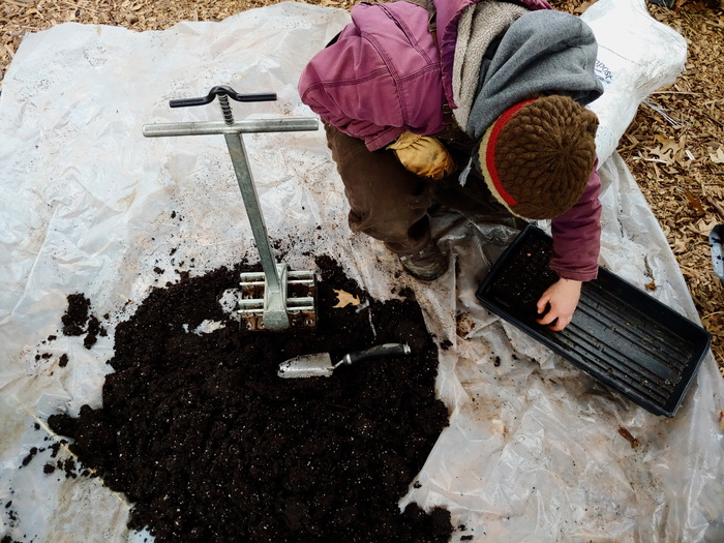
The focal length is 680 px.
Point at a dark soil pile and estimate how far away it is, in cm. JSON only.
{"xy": [266, 422], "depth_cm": 147.9}
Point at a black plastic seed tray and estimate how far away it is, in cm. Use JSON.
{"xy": [601, 326], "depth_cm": 161.0}
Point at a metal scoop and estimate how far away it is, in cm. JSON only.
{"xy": [326, 361], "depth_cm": 152.2}
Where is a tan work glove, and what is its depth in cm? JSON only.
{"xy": [423, 155], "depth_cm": 137.3}
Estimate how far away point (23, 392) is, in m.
1.49
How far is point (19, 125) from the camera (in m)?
1.77
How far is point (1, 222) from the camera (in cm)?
165.6
